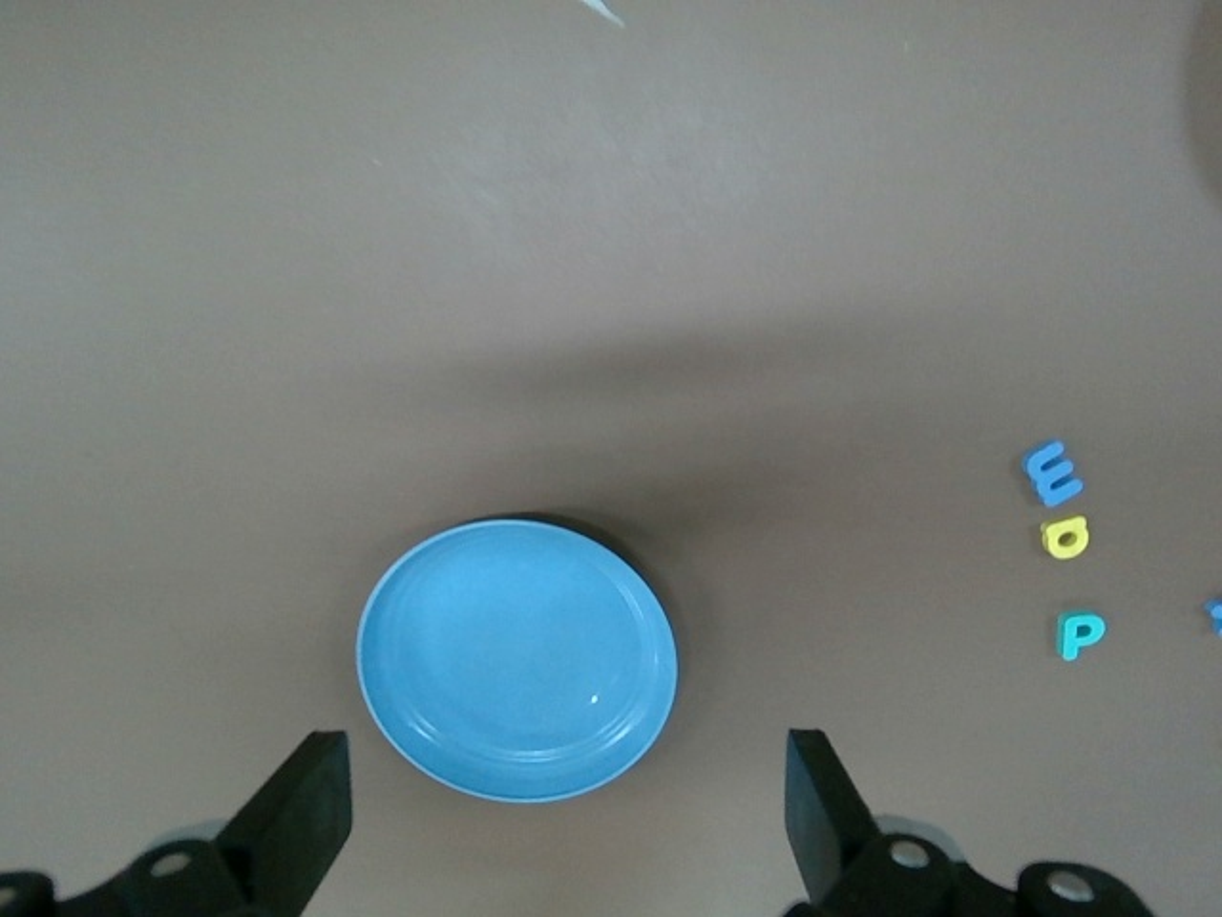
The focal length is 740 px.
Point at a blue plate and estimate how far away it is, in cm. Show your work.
Location: (520, 669)
Endpoints: (358, 661), (674, 661)
Size in pixels = 674 − 358 = 316 px
Real size ≈ 19.7 cm
Distance from the camera = focal length × real size ÷ size in pixels = 740 × 19.7 ÷ 316 = 46.1 cm
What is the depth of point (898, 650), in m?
0.475
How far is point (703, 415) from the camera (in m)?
0.434
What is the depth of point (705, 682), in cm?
48.4
